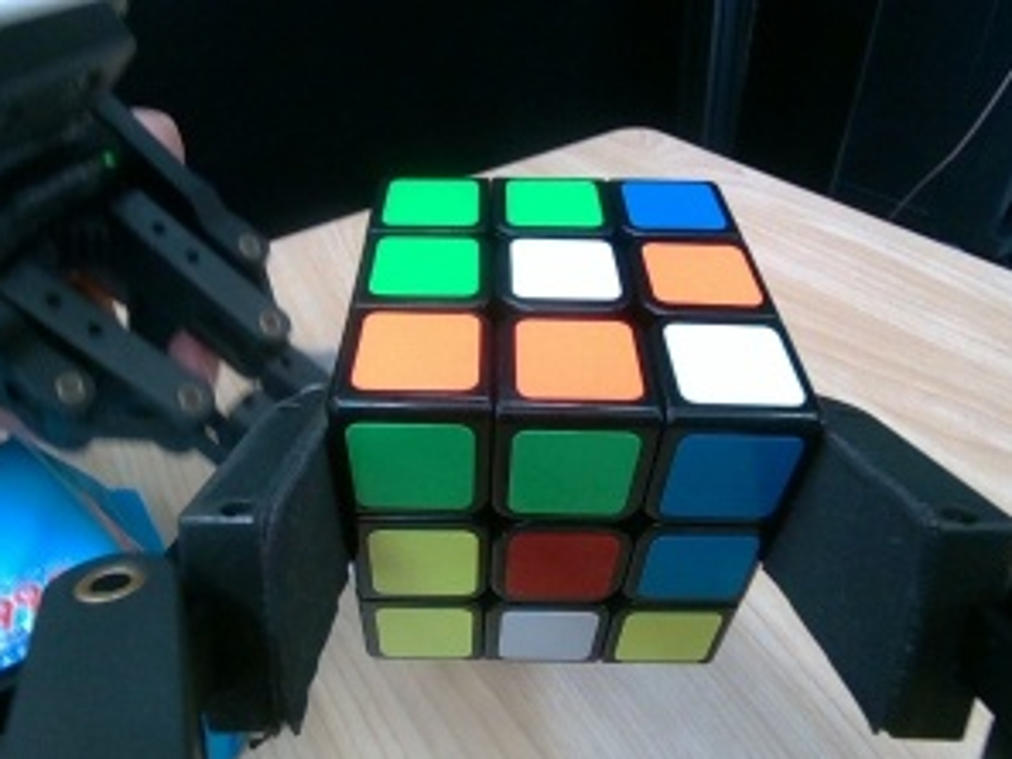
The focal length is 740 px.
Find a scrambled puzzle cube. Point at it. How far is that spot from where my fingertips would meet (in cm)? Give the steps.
Where the fingertips would meet: at (542, 466), depth: about 11.2 cm
Scrambled puzzle cube: at (572, 405), depth: about 7.2 cm
Ahead = object depth - fingertip depth = 7.2 - 11.2 = -4.0 cm
Right of the fingertips: about 0.0 cm
Down from the fingertips: about -0.9 cm
Straight-line distance = sqrt(ahead^2 + right^2 + down^2) = sqrt((-4.0)^2 + 0.0^2 + (-0.9)^2) = 4.1 cm
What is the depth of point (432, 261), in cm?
8.8
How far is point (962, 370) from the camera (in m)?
0.324
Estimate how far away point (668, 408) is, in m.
0.073
